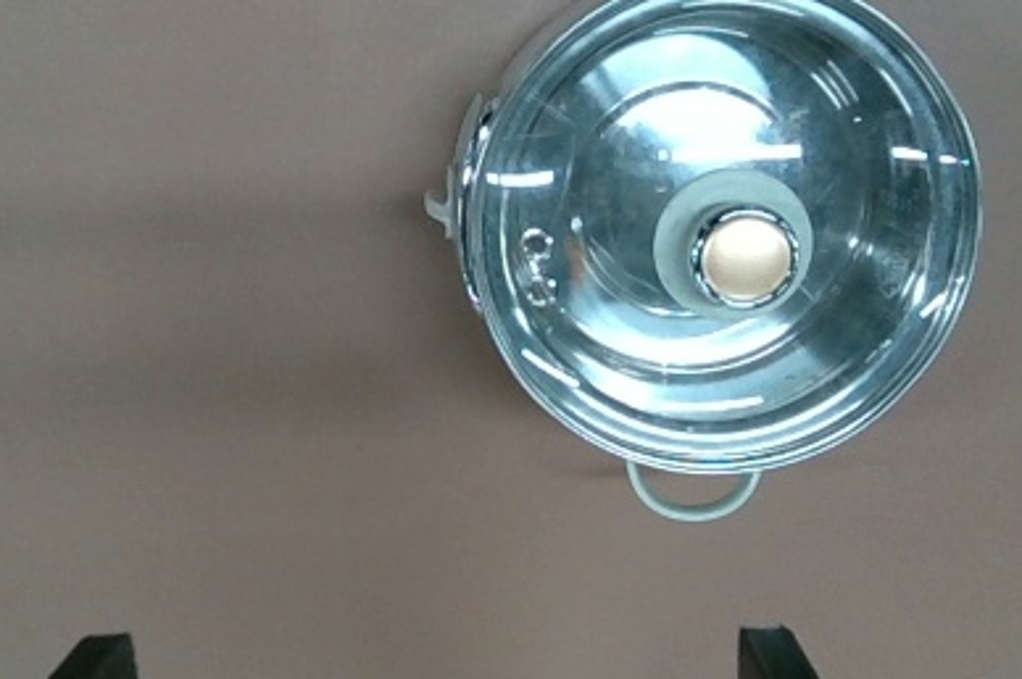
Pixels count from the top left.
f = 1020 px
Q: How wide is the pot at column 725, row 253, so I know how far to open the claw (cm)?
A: Roughly 24.2cm
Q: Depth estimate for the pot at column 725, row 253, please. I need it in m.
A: Roughly 0.433m
